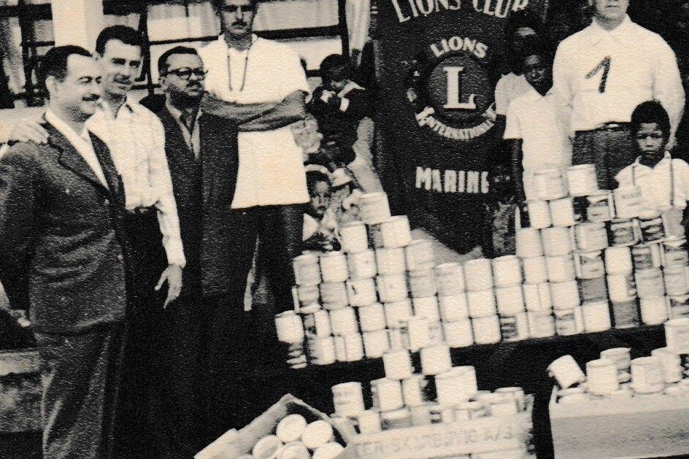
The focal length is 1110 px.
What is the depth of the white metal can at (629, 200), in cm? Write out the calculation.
Endpoints: (628, 185), (628, 218)
Physical size ≈ 18.2 cm
Apparent size = 218 - 185 = 33 px
Distance = focal length * physical size / apparent size = 1110 * 18.2 / 33 = 612.2 cm
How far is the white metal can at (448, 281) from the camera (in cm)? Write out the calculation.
Endpoints: (449, 262), (449, 295)
Physical size ≈ 17.6 cm
Apparent size = 295 - 262 = 33 px
Distance = focal length * physical size / apparent size = 1110 * 17.6 / 33 = 592.0 cm
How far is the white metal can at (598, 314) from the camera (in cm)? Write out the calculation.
Endpoints: (594, 301), (598, 332)
Physical size ≈ 16.5 cm
Apparent size = sqrt((598 - 594)^2 + (332 - 301)^2) = 31 px
Distance = focal length * physical size / apparent size = 1110 * 16.5 / 31 = 590.8 cm
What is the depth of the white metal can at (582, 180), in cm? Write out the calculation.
Endpoints: (579, 164), (583, 196)
Physical size ≈ 17.4 cm
Apparent size = sqrt((583 - 579)^2 + (196 - 164)^2) = 32 px
Distance = focal length * physical size / apparent size = 1110 * 17.4 / 32 = 603.6 cm
